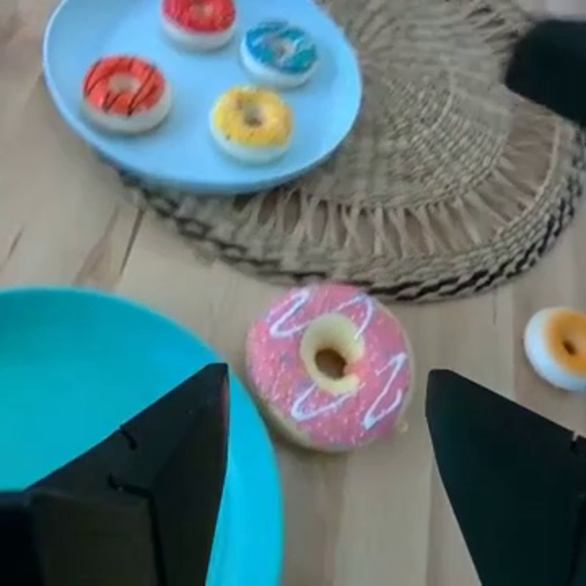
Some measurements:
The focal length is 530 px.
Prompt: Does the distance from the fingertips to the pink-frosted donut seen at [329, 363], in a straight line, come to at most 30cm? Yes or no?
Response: yes

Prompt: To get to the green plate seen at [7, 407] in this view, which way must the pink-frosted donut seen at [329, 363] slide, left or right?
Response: left

